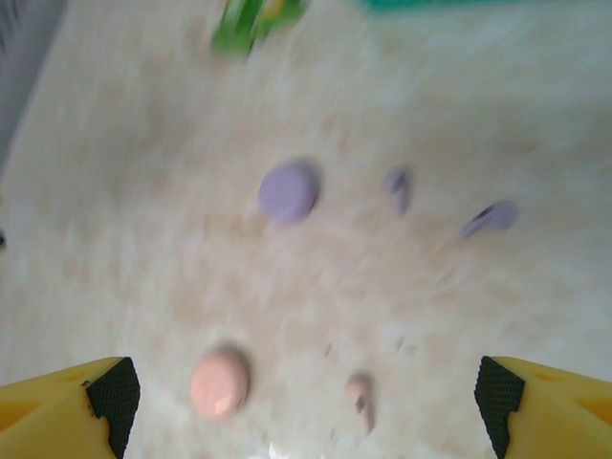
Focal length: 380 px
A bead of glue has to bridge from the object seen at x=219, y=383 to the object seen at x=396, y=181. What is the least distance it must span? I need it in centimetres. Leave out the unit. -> 16
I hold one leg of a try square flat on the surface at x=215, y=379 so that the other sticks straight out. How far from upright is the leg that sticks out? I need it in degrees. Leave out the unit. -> 12
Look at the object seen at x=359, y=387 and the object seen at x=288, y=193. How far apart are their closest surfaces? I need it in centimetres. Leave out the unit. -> 12
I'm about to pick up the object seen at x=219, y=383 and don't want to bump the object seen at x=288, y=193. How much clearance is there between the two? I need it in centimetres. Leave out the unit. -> 11
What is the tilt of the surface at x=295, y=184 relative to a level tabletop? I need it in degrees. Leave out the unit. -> 4
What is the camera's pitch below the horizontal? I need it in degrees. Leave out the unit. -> 58
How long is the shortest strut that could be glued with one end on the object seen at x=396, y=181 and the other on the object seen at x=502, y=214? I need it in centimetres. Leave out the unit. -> 4
